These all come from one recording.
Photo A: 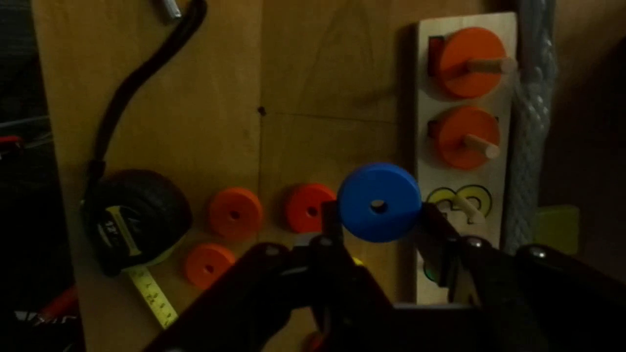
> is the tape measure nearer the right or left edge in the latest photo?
Left
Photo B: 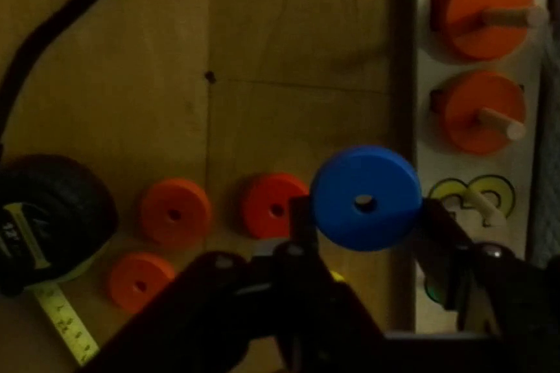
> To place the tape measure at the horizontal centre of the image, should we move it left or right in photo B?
Right
